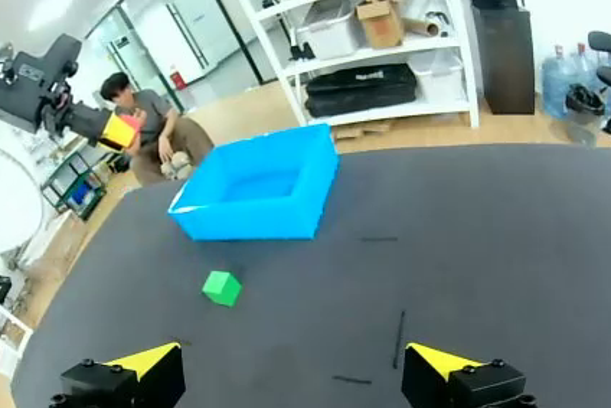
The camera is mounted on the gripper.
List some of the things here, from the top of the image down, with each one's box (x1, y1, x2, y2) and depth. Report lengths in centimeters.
black cabinet: [473, 7, 535, 114], 109.9 cm
white metal shelf: [284, 33, 460, 78], 126.8 cm
clear plastic storage box: [408, 49, 467, 102], 137.9 cm
black bag: [306, 63, 416, 117], 173.7 cm
white metal shelf: [308, 99, 471, 125], 159.3 cm
blue plastic bin: [169, 124, 339, 241], 49.4 cm
green cube: [202, 271, 242, 307], 35.0 cm

